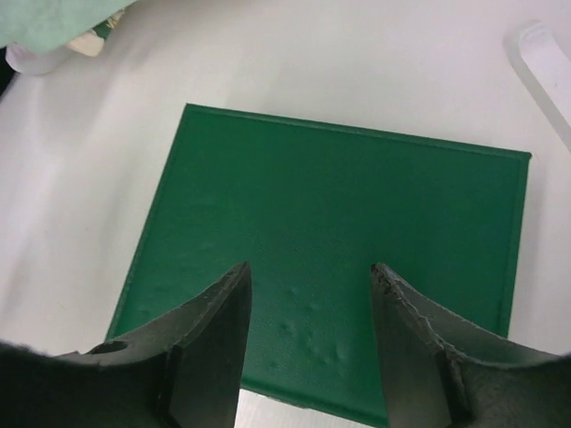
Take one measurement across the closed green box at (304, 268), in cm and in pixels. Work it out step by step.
True size ≈ 22.7 cm
Edges: (138, 244), (511, 299)
Size in pixels = √((511 − 138)² + (299 − 244)²) = 377 px
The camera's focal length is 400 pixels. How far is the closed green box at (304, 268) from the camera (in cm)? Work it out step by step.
Depth = focal length × true size / size in pixels = 400 × 22.7 / 377 = 24.1 cm
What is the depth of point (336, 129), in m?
0.258
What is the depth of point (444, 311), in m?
0.098
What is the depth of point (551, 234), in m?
0.305
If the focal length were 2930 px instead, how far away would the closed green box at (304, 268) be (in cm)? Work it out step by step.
Depth = focal length × true size / size in pixels = 2930 × 22.7 / 377 = 176.4 cm
